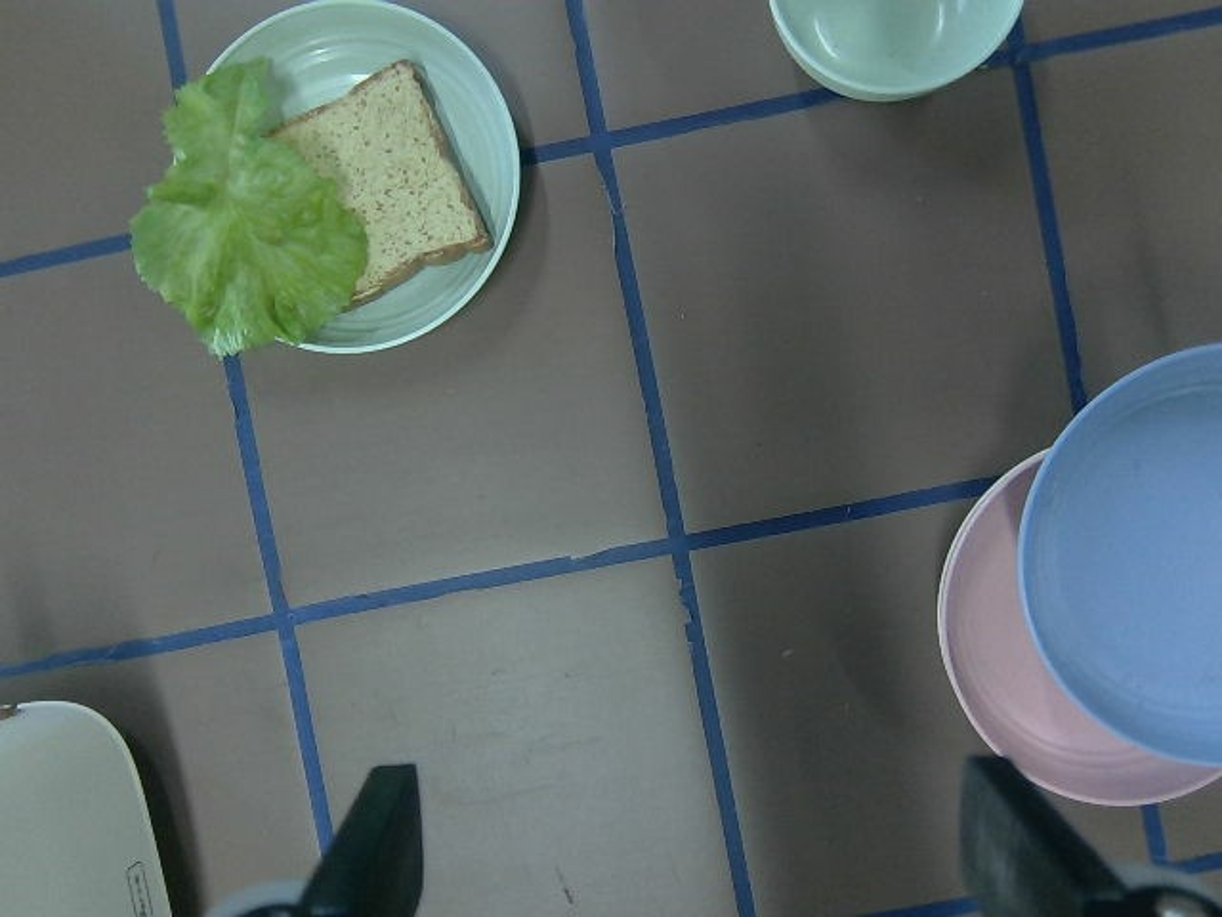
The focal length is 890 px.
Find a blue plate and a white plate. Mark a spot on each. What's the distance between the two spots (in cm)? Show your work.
Blue plate: pixel (1121, 514), depth ≈ 50.3 cm
White plate: pixel (325, 46), depth ≈ 52.0 cm
Difference in the image plane ≈ 53.4 cm
Depth difference = 52.0 - 50.3 = 1.7 cm
Distance = √(difference in the image plane² + depth difference²) = √(53.4² + 1.7²) = 53.4 cm
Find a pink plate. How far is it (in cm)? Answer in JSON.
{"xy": [1020, 711], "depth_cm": 50.8}
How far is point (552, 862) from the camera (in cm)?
53.1
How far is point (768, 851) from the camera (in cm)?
52.6
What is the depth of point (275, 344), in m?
0.54
